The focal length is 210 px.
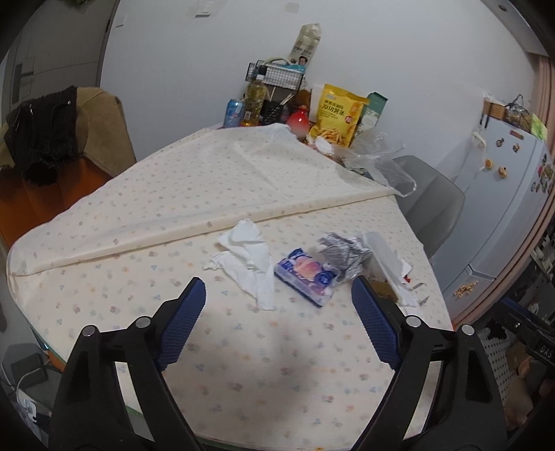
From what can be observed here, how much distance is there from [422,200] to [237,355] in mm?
937

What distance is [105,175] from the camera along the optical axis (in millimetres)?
406

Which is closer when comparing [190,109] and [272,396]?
[272,396]

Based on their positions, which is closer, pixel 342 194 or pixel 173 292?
pixel 173 292

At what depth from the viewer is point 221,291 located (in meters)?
0.22

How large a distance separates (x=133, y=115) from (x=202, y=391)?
61.35 inches

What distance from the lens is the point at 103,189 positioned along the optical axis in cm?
26.5

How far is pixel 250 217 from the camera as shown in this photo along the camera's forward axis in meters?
0.31

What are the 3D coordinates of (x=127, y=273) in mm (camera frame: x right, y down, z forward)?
(-167, 57, 190)

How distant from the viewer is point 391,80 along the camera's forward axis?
821 millimetres

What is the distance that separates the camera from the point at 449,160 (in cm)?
97.1

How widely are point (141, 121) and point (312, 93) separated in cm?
109.3

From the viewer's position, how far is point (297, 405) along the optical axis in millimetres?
138

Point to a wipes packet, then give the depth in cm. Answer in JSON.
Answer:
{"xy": [307, 276], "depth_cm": 24.7}

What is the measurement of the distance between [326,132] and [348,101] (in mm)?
171

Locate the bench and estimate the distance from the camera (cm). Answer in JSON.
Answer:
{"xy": [243, 364], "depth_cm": 16.1}

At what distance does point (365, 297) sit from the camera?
9.3 centimetres

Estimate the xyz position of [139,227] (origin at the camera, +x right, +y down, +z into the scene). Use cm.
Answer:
(-17.3, 0.6, 22.8)

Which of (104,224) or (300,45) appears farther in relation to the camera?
(300,45)
